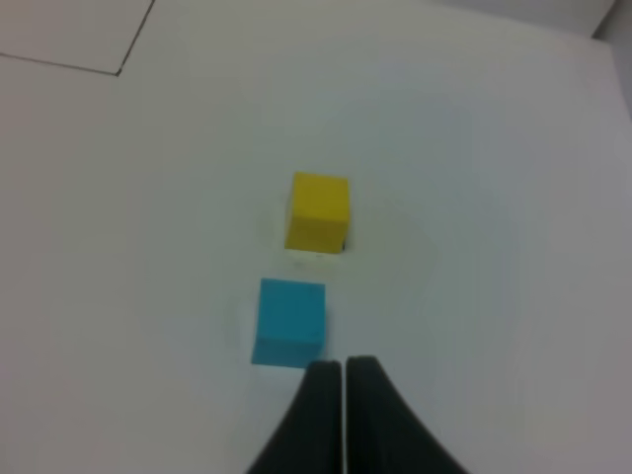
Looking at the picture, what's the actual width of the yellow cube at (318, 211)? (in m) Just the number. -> 0.041
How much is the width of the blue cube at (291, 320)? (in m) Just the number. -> 0.040
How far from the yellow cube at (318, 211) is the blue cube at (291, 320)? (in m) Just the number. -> 0.085
